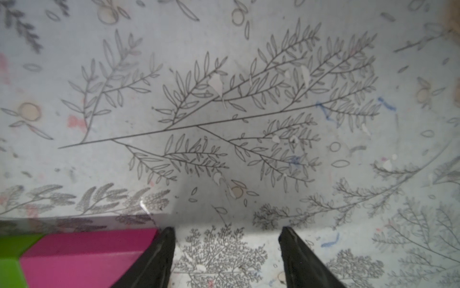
> Relative to the TCP, is the magenta block @ (87, 259) off to the right?
Nope
> i need the depth for the magenta block @ (87, 259)
Reply in plain English.
The picture puts the magenta block @ (87, 259) at a depth of 8.0 cm.
